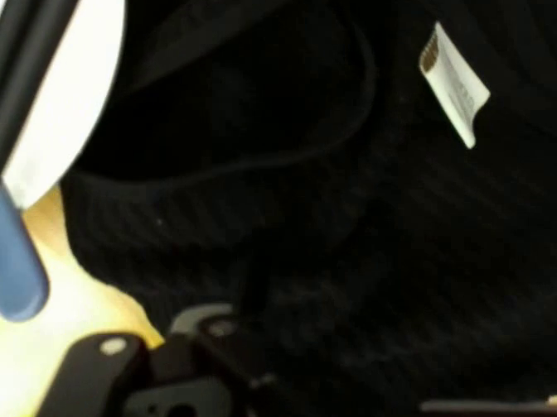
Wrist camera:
Check whether the distance from the camera to the point at (542, 181) exceeds 15 inches. Answer yes or no. No.
Give the range difference of the cloth at (414, 217) relative to the point at (278, 358). Give it in inches. Roughly is fine. Spell it out. Six inches.
What's the distance from my viewpoint to the point at (554, 27)? Give it in inches. Roughly is fine. Spell it out. Nine inches.
What is the true 3D distance from the point at (554, 27) to the cloth at (414, 217)? Give it in inches. Roughly is fine. Spell it out. Four inches.
Let me know the depth of the point at (188, 219). Give it in inches. Roughly is fine. Spell it out. Ten inches.
Please report the distance between the lens and the point at (486, 3). Give it in inches. Roughly is fine. Spell it out. Nine inches.
